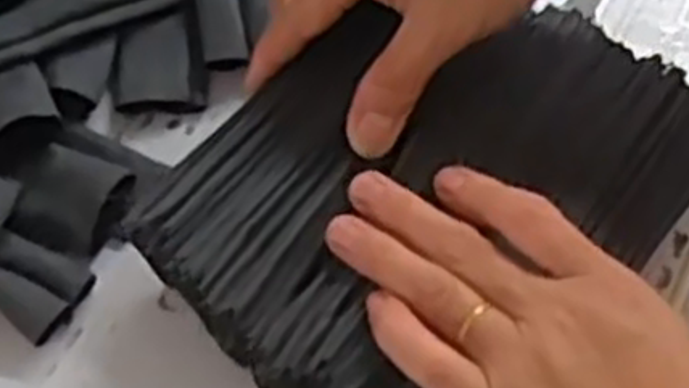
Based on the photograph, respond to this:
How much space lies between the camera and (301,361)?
0.41m

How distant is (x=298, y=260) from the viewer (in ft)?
1.41

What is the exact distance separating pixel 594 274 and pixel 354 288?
0.09 meters

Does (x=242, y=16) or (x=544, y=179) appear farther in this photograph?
(x=242, y=16)

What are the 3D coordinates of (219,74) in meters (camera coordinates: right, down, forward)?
(-0.055, -0.054, 0.530)

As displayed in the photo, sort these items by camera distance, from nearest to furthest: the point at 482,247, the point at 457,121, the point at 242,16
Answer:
the point at 482,247 → the point at 457,121 → the point at 242,16

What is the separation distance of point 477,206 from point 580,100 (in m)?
0.07

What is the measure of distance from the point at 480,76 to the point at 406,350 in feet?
0.41

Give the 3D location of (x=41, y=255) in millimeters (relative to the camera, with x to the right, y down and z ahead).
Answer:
(-121, 24, 487)

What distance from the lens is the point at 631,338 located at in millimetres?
377

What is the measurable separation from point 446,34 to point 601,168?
78 mm

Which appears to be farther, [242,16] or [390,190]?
[242,16]

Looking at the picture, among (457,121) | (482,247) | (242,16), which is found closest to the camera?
(482,247)

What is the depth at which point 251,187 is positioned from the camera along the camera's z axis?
454mm

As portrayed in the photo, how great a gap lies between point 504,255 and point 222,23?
202 mm

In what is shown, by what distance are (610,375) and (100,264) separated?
0.725ft

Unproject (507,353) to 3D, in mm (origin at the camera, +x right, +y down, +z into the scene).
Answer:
(54, 53, 385)

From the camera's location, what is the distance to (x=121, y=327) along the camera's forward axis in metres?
0.48

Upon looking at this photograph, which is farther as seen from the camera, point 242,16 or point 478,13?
point 242,16

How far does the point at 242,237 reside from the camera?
43.8cm

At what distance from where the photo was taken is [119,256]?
1.619 feet

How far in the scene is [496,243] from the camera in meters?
0.41

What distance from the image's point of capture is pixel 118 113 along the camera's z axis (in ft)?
1.72
